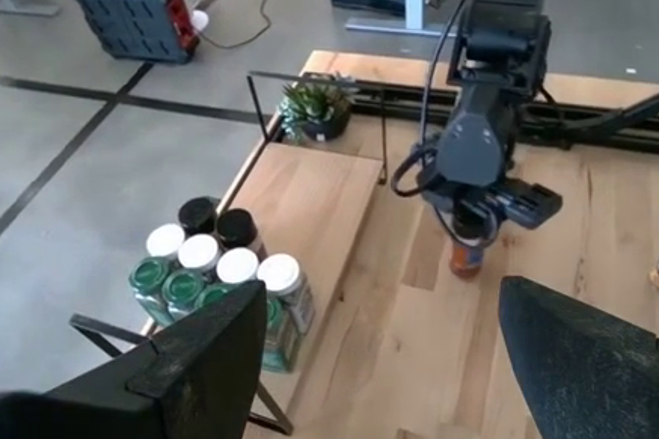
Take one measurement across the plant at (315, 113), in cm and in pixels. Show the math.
Real size: about 11.6 cm
Edges: (279, 113), (349, 113)
Apparent size = 349 - 279 = 70 px
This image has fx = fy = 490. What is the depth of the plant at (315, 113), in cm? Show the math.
Depth = focal length * real size / apparent size = 490 * 11.6 / 70 = 81.2 cm
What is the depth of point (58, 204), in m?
1.971
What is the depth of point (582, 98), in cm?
83.8
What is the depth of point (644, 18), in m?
2.321
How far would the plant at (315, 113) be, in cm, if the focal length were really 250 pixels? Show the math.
Depth = focal length * real size / apparent size = 250 * 11.6 / 70 = 41.4 cm
